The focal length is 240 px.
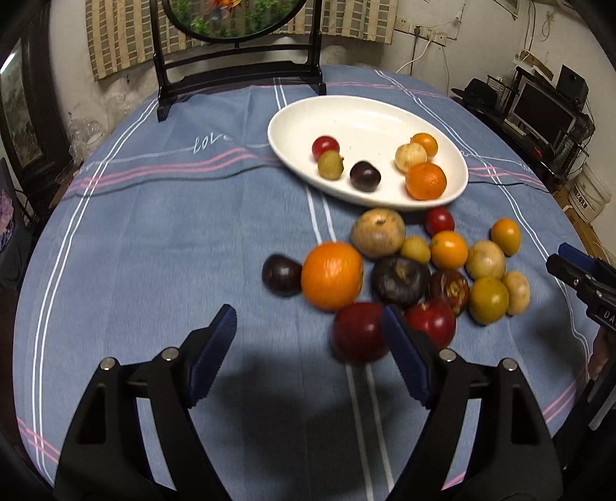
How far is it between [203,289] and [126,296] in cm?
7.7

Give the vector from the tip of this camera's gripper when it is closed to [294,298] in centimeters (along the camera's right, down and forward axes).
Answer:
(-0.9, 0.4, 3.9)

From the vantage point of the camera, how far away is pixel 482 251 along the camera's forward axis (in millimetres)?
171

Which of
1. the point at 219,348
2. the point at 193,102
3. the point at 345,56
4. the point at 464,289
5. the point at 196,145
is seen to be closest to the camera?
the point at 219,348

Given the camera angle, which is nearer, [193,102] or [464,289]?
[464,289]

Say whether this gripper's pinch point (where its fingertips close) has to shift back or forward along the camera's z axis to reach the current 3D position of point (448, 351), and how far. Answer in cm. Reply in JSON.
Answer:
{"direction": "back", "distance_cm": 6.0}

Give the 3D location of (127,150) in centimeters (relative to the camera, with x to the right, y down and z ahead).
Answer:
(-28.8, -15.0, 27.5)

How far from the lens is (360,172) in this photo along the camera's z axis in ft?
0.72

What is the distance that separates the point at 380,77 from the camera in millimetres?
507

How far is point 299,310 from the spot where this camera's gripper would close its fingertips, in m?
0.04

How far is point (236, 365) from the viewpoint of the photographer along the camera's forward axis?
5.41 inches

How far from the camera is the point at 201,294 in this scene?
165mm

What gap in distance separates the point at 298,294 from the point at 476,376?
13.2 centimetres

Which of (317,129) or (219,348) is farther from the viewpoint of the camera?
(317,129)

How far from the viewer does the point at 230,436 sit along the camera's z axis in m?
0.11

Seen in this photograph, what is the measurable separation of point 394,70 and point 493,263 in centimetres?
125.6

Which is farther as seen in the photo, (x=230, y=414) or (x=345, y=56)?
(x=345, y=56)

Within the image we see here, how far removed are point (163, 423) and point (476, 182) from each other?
389 mm

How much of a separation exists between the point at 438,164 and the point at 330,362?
0.927 feet

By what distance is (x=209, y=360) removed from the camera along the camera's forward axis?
76mm

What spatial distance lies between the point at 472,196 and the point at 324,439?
0.31 metres

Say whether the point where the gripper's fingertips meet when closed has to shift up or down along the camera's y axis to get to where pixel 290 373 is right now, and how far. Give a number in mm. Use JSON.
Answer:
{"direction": "down", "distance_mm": 49}

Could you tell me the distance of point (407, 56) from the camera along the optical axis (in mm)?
868

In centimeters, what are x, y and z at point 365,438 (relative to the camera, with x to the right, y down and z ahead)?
(3.7, 12.3, 10.9)

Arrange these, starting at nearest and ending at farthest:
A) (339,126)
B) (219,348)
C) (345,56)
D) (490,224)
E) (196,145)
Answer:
(219,348) → (490,224) → (196,145) → (339,126) → (345,56)

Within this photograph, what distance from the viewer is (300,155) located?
26.1cm

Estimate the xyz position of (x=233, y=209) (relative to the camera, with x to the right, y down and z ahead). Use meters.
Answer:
(-0.071, -0.034, 0.217)
